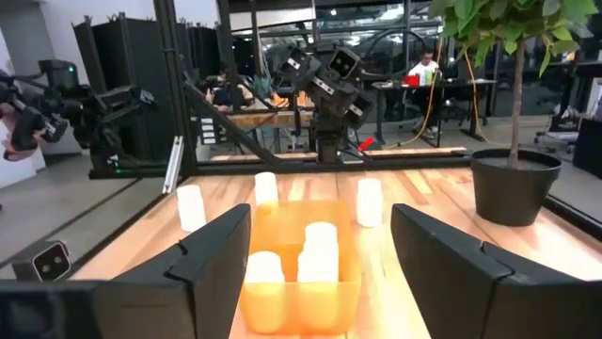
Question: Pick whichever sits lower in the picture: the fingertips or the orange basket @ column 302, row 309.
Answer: The orange basket @ column 302, row 309.

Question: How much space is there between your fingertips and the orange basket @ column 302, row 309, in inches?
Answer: 8.3 inches.

